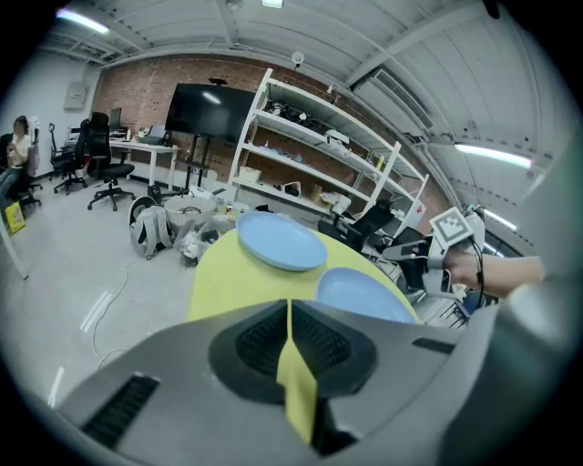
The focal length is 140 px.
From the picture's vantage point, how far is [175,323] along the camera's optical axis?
1.886ft

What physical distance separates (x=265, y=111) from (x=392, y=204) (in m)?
1.839

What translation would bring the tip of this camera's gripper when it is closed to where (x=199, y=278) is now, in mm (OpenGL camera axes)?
(-144, -17, -71)

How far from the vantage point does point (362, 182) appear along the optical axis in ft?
7.565

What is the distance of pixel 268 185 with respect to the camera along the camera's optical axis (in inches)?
73.12

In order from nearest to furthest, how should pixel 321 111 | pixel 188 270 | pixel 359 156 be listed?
1. pixel 188 270
2. pixel 321 111
3. pixel 359 156

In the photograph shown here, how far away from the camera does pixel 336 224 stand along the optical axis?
1860mm

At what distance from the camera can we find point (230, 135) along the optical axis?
4.677ft

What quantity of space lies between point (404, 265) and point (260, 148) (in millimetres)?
1671

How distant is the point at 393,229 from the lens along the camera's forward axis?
2350 millimetres

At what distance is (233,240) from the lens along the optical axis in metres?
0.299

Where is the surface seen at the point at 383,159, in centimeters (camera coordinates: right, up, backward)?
(134.2, 104.4, -161.2)

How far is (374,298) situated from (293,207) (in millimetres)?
2227

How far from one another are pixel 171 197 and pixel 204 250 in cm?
143.9

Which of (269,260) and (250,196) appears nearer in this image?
(269,260)

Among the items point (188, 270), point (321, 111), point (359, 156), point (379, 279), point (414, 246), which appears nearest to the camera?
point (414, 246)

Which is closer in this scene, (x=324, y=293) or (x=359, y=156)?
(x=324, y=293)

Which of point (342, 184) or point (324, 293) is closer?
point (324, 293)

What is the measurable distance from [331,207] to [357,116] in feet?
5.653

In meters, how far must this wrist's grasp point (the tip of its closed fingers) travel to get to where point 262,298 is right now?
0.112

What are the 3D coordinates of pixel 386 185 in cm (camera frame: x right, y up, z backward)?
(177.6, 86.5, -213.4)

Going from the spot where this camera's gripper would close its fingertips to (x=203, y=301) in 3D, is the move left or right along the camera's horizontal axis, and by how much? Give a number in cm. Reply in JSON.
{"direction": "left", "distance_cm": 12.1}

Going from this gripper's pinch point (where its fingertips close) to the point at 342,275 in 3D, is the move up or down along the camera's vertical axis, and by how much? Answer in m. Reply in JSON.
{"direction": "down", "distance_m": 0.037}

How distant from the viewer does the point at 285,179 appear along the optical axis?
7.159ft

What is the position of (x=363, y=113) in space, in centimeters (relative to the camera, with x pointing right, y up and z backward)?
(126.7, 205.4, -175.2)

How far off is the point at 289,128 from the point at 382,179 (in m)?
1.460

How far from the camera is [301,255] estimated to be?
0.346 m
